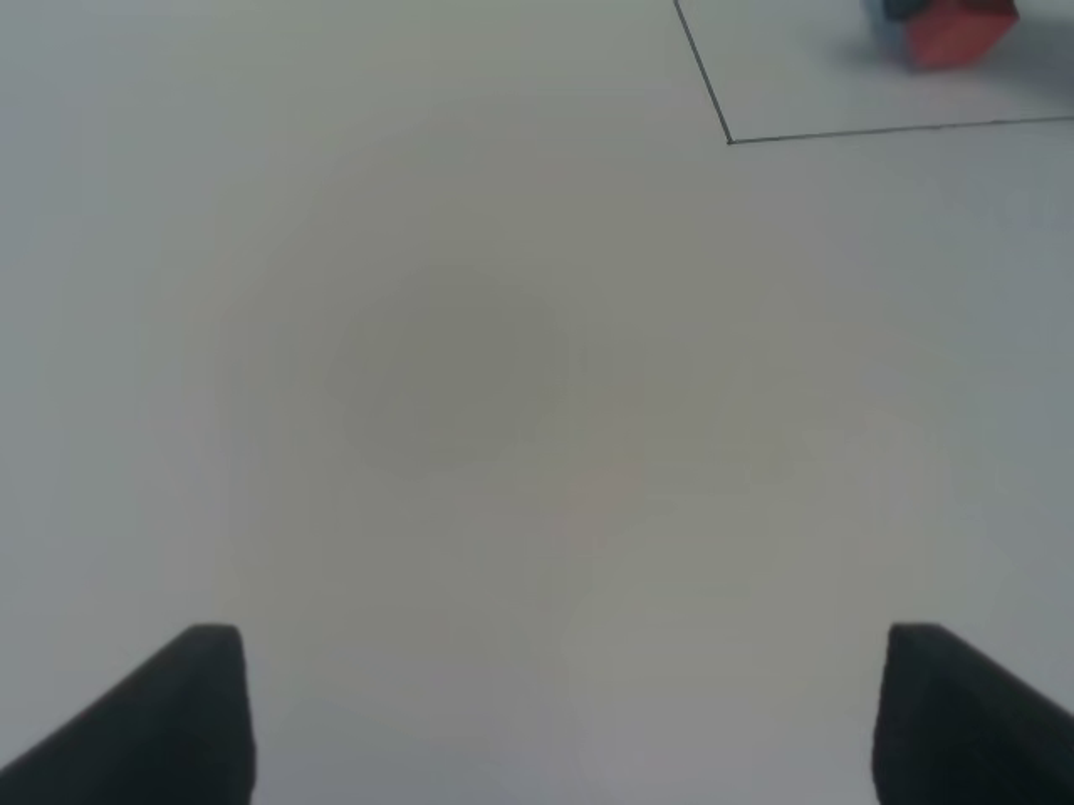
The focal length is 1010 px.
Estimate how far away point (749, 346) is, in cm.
44.7
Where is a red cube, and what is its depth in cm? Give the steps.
Location: (952, 32)
Opposite edges: (907, 34), (1002, 34)
Size in the image = 1002 - 907 = 95 px
True size ~ 5.3 cm
Distance from the camera = focal length * true size / size in the image = 1010 * 5.3 / 95 = 56.3 cm
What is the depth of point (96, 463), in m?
0.390
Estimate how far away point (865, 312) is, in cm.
46.3
